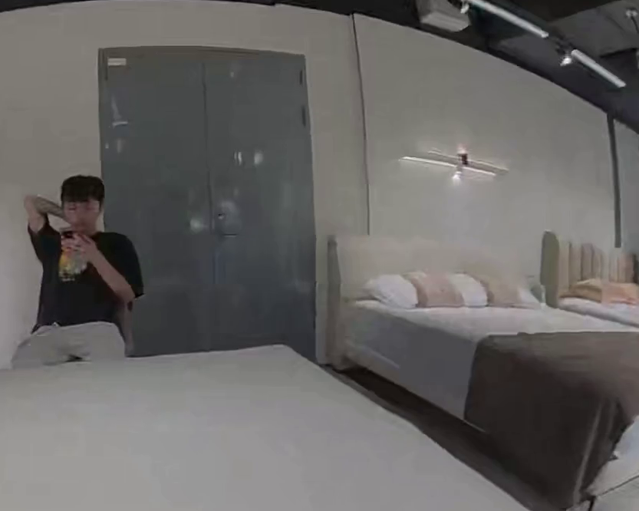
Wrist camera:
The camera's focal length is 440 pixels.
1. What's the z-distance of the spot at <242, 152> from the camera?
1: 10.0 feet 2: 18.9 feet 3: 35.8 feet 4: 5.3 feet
1
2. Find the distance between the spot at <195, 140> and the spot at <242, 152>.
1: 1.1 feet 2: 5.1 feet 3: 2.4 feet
1
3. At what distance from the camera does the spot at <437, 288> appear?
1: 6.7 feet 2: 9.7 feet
2
